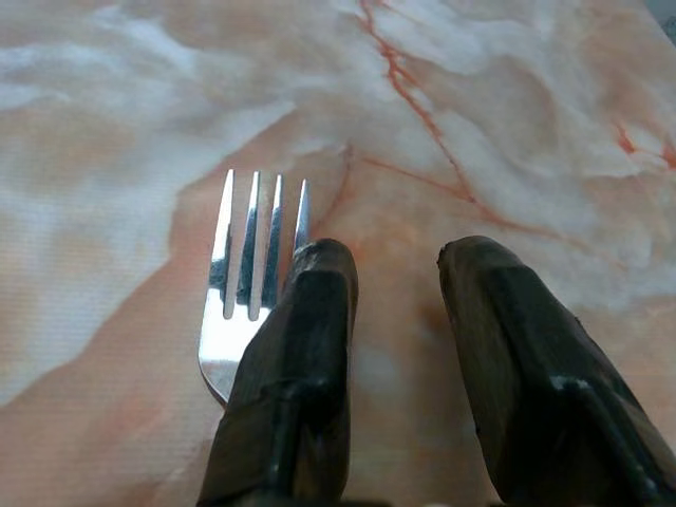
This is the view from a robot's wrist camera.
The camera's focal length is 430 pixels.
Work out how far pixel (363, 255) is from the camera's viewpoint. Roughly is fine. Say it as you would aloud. five inches
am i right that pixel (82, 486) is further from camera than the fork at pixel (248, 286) no
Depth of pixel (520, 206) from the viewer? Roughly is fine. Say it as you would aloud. six inches
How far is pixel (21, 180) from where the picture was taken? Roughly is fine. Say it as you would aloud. four inches
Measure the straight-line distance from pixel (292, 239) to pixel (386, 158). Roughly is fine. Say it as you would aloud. two inches
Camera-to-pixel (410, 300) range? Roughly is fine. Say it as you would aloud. five inches
